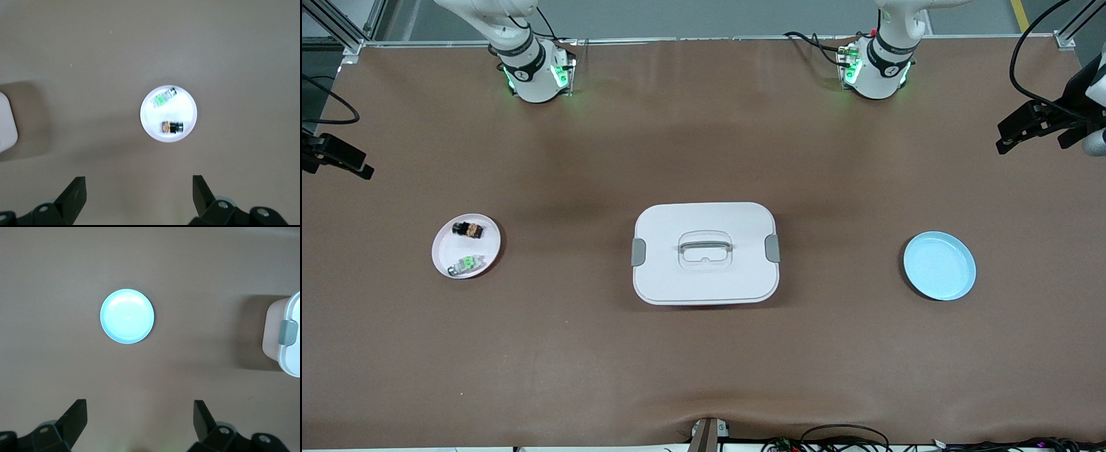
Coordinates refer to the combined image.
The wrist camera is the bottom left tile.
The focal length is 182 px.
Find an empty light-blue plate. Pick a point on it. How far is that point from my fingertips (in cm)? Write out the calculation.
Where the fingertips would meet: at (140, 410), depth: about 16.4 cm
Empty light-blue plate: at (127, 316), depth: about 62.7 cm
Ahead = object depth - fingertip depth = 62.7 - 16.4 = 46.3 cm
Right of the fingertips: about -7.1 cm
Down from the fingertips: about -14.7 cm
Distance = sqrt(ahead^2 + right^2 + down^2) = sqrt(46.3^2 + (-7.1)^2 + (-14.7)^2) = 49.1 cm
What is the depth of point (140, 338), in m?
0.63
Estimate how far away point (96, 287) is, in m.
0.62
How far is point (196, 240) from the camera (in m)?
0.58
